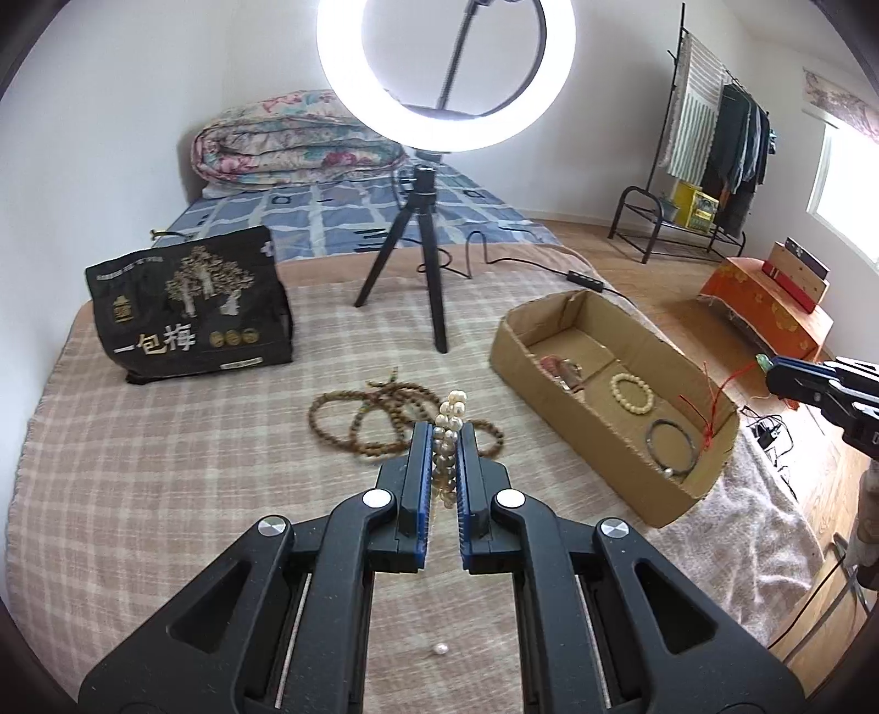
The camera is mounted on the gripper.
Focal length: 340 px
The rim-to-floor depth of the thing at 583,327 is 2.2 inches.
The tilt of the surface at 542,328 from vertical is 11°.
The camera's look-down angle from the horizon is 41°.
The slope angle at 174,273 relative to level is 87°.
